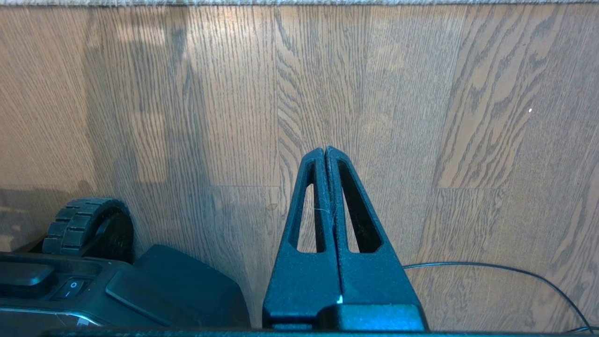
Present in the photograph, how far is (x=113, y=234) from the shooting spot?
474 mm

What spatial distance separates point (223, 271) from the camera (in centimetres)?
58.5

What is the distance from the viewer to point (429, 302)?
595 millimetres

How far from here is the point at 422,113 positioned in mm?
446

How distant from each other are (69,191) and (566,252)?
0.896 m

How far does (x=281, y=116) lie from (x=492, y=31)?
0.309 m

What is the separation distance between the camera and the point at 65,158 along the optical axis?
19.71 inches

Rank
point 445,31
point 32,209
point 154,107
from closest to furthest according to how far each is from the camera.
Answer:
point 445,31, point 154,107, point 32,209

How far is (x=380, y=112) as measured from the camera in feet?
1.469

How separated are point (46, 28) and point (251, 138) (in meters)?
0.317

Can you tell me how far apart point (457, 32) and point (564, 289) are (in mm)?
543

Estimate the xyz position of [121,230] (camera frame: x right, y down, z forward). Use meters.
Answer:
(-0.297, 0.099, 0.500)

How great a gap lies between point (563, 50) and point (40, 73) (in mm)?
741

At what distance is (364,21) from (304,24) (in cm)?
8.0

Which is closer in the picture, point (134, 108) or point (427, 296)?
point (134, 108)

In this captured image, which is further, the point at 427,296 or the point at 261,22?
the point at 427,296

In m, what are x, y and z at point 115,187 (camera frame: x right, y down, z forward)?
(-0.319, 0.028, 0.520)

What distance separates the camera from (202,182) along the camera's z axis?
50.9 centimetres

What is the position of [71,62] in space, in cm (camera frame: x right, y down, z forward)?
(-33.1, -15.8, 43.5)

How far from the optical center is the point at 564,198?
503 millimetres

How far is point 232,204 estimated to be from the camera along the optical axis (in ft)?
1.717

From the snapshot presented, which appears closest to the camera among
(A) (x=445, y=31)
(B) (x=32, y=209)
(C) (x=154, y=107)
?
(A) (x=445, y=31)
